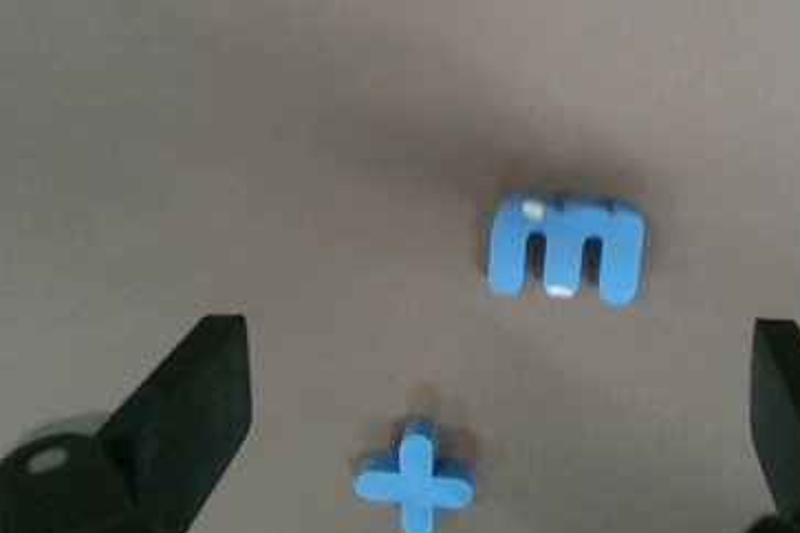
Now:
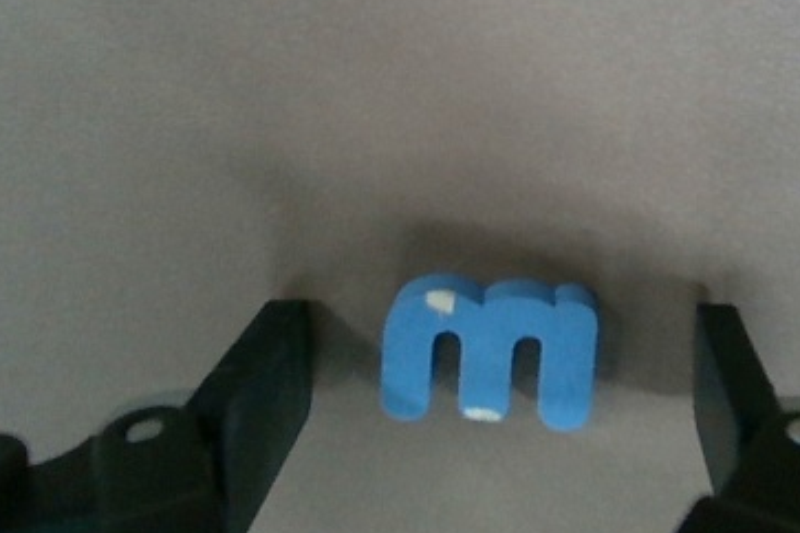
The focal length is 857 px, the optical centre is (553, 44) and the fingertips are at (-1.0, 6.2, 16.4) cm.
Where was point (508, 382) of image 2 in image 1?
[578, 269]
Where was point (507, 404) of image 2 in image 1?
[578, 284]
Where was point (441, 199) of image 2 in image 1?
[530, 136]
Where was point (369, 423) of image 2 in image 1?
[480, 297]
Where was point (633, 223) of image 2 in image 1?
[669, 156]
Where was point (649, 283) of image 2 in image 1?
[680, 199]
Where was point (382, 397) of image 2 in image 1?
[489, 278]
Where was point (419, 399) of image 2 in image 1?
[516, 280]
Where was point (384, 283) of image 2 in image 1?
[490, 195]
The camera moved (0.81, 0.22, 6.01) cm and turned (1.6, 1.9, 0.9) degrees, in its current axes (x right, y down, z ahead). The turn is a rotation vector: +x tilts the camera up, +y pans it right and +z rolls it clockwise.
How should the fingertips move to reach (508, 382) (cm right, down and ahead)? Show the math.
Match in image 1: (578, 269)
Lens distortion: small
Without the rotation = (578, 269) rotated by (-1.6, -1.9, -0.9) degrees = (553, 294)
Parallax in y = 294 - 382 = -88 px
Pixels from centre = 294 - 44 = 250 px
Depth = (focal length · move down - pixels from centre · move ahead) / parallax = (857 · 0.22 - 250 · 6.01) / (-88) = (188.54 - 1502.5) / (-88) = -1313.96 / (-88) = 14.9 cm
Right of the camera = (x - centre x) · depth / focal length = (508 - 553) · 14.9 / 857 = -0.8 cm
Down from the camera = (y - centre y) · depth / focal length = (382 - 44) · 14.9 / 857 = 5.9 cm
From the fingertips = (right, down, depth) - fingertips = (-0.8, 5.9, 14.9) - (-1.0, 6.2, 16.4) = (0.2, -0.3, -1.5) cm
Would closing now pinch that exact spot? yes
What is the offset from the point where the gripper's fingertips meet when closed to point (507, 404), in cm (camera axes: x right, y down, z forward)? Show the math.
Match in image 1: (578, 284)
Lens distortion: small
Without the rotation = (578, 284) rotated by (-1.6, -1.9, -0.9) degrees = (554, 310)
Parallax in y = 310 - 404 = -94 px
Pixels from centre = 310 - 44 = 266 px
Depth = (focal length · move down - pixels from centre · move ahead) / parallax = (857 · 0.22 - 266 · 6.01) / (-94) = (188.54 - 1598.66) / (-94) = -1410.12 / (-94) = 15.0 cm
Right of the camera = (x - centre x) · depth / focal length = (507 - 553) · 15.0 / 857 = -0.8 cm
Down from the camera = (y - centre y) · depth / focal length = (404 - 44) · 15.0 / 857 = 6.3 cm
From the fingertips = (right, down, depth) - fingertips = (-0.8, 6.3, 15.0) - (-1.0, 6.2, 16.4) = (0.2, 0.1, -1.4) cm
Would closing now pinch that exact spot? yes
